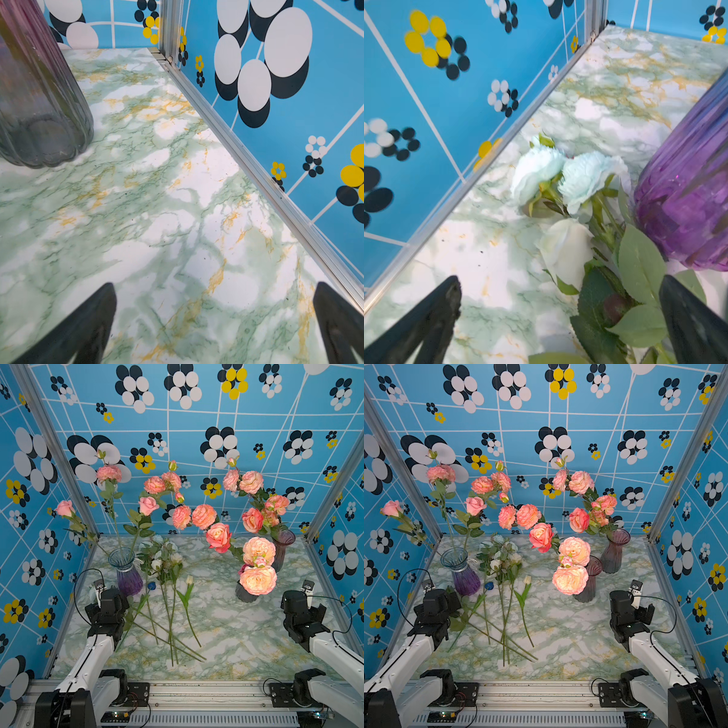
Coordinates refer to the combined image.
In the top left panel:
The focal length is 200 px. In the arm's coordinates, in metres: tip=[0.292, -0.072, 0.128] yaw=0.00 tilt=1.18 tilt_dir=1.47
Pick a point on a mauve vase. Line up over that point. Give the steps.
Mauve vase: pixel (11, 94)
Going straight down, the gripper lands at: (178, 325)
Offset right in the picture ≈ -0.175 m
Offset up in the picture ≈ 0.142 m
Picture right, in the arm's axes = (cos(yaw), sin(yaw)) = (cos(0.00), sin(0.00)) = (1.000, 0.000)
Picture up, in the arm's axes = (-sin(yaw), cos(yaw)) = (0.000, 1.000)
Move = offset right × picture right + offset up × picture up = -0.175 × (1.000, 0.000) + 0.142 × (0.000, 1.000) = (-0.175, 0.142) m
Target = tip + move = (0.292, -0.072) + (-0.175, 0.142) = (0.117, 0.070) m
Distance to move = √((-0.175)² + 0.142²) = 0.225 m
Lined up before the move (within 0.02 m)? 0.225 ≥ 0.02, so no
